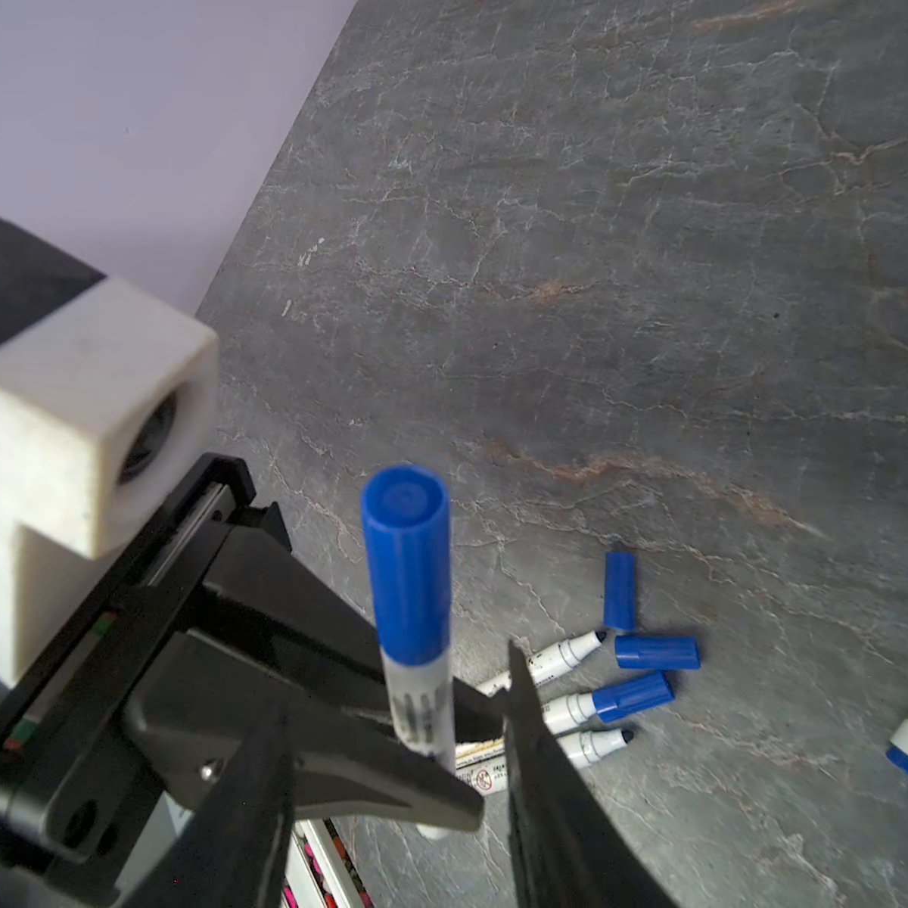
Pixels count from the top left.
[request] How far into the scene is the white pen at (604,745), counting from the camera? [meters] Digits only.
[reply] 0.236
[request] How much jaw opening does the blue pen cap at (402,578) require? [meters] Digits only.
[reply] 0.013
